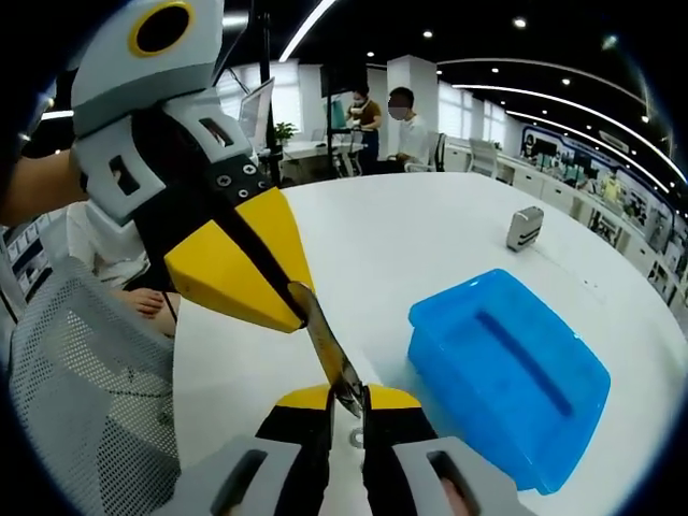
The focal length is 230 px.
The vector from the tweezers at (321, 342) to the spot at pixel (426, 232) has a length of 0.326 metres.
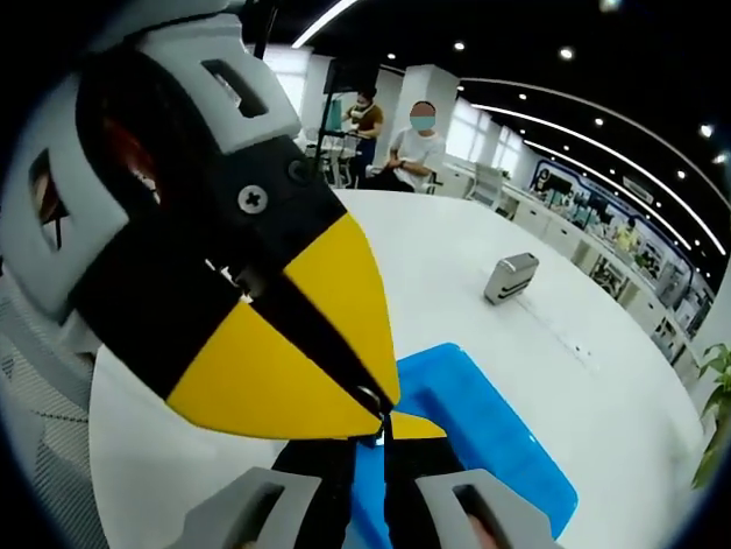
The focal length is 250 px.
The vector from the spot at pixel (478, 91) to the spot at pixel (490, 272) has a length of 4.807 metres.
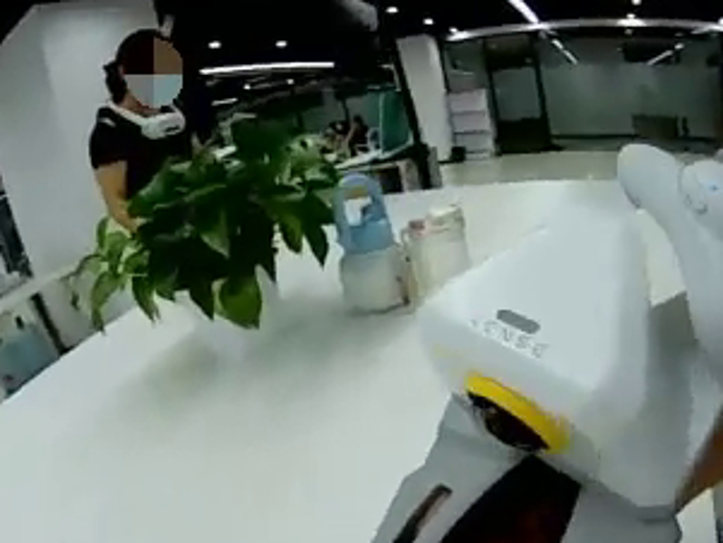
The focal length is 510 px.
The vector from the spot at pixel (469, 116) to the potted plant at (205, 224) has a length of 6.207 metres.
